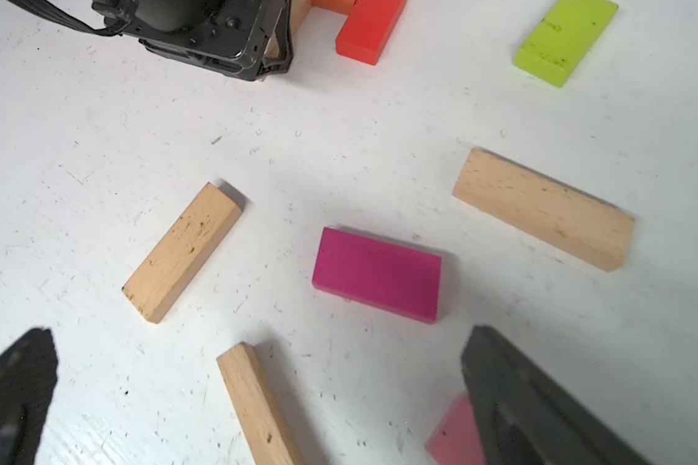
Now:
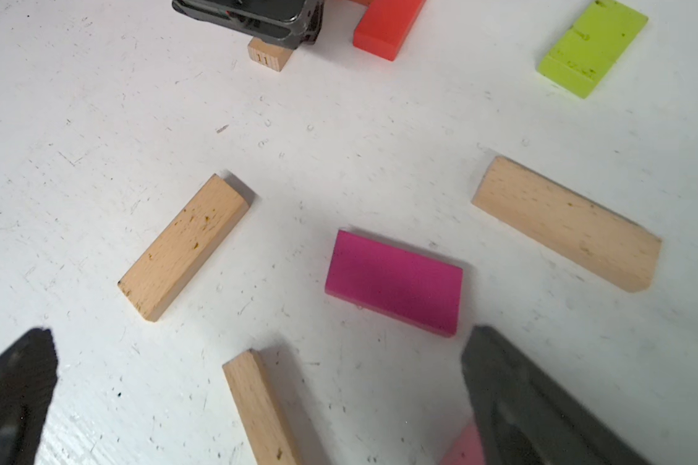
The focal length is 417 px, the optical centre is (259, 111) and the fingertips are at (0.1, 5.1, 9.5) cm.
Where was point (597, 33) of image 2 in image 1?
[568, 24]
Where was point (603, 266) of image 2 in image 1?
[577, 247]
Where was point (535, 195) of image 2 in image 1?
[510, 182]
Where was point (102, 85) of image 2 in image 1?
[106, 107]
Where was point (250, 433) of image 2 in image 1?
[242, 420]
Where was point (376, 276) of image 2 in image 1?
[360, 269]
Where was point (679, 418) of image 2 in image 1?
[659, 390]
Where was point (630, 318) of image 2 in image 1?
[608, 296]
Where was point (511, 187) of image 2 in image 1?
[486, 177]
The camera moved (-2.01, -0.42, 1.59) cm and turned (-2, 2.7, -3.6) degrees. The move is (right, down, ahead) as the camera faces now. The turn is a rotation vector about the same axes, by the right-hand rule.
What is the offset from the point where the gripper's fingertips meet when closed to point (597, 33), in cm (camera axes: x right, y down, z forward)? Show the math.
Same point in image 1: (568, 24)
Lens distortion: small
Corrected for the turn = (568, 24) rotated by (2, -2.7, 3.6) degrees = (546, 30)
Parallax in x = 546 - 597 = -51 px
Pixels from centre = 546 - 259 = 287 px
Depth = (focal length * move right - pixels from centre * move ahead) / parallax = (417 * (-2.01) - 287 * 1.59) / (-51) = (-838.17 - 456.33) / (-51) = -1294.5 / (-51) = 25.4 cm
Right of the camera ~ 20.6 cm
Down from the camera ~ -4.4 cm
From the fingertips = (right, down, depth) - fingertips = (20.6, -4.4, 25.4) - (0.1, 5.1, 9.5) = (20.5, -9.5, 15.9) cm
Between the fingers? no
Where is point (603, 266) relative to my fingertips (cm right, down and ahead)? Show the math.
Same point in image 1: (577, 247)
Lens distortion: small
Corrected for the turn = (577, 247) rotated by (2, -2.7, 3.6) degrees = (536, 245)
Parallax in x = 536 - 603 = -67 px
Pixels from centre = 536 - 259 = 277 px
Depth = (focal length * move right - pixels from centre * move ahead) / parallax = (417 * (-2.01) - 277 * 1.59) / (-67) = (-838.17 - 440.43) / (-67) = -1278.6 / (-67) = 19.1 cm
Right of the camera ~ 15.8 cm
Down from the camera ~ 6.7 cm
From the fingertips = (right, down, depth) - fingertips = (15.8, 6.7, 19.1) - (0.1, 5.1, 9.5) = (15.7, 1.6, 9.6) cm
Between the fingers? no
